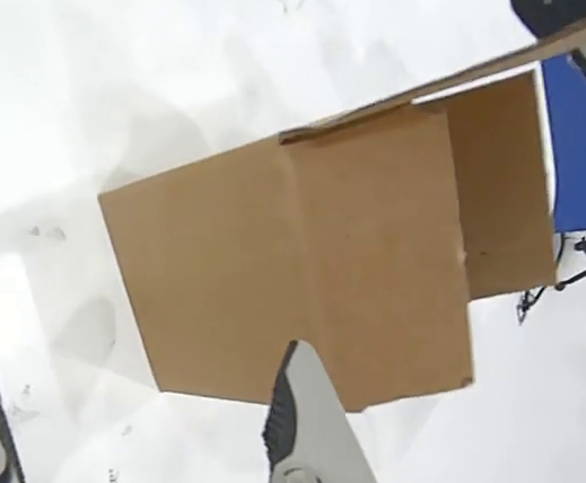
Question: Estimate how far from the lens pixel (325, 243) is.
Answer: 168 mm

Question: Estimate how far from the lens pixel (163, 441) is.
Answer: 205 mm

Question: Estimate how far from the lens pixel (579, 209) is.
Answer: 1191 mm

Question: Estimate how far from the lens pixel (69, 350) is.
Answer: 175 mm

